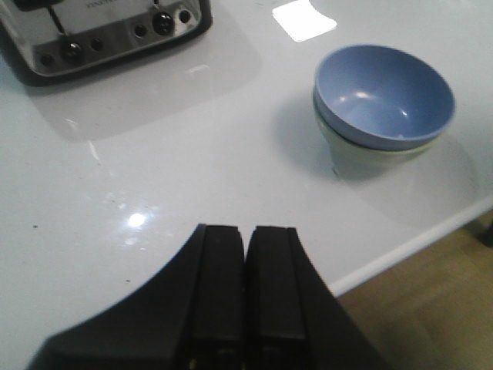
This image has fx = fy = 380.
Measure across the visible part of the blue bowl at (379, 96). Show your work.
Physical span ≈ 13.0 cm
Edge pixels: (316, 76), (449, 121)
Apparent span = √((449 − 316)² + (121 − 76)²) = 140 px
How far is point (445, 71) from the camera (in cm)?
48.2
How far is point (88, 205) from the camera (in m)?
0.39
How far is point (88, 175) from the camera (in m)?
0.41
